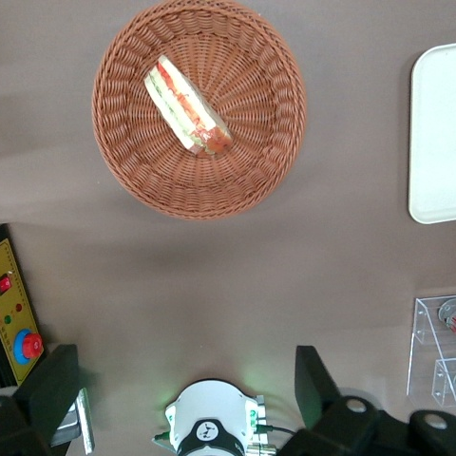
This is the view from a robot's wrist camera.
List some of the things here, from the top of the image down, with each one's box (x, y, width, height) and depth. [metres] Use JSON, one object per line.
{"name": "brown wicker basket", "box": [92, 0, 214, 219], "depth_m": 0.519}
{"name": "wrapped sandwich", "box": [144, 55, 88, 101], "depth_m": 0.443}

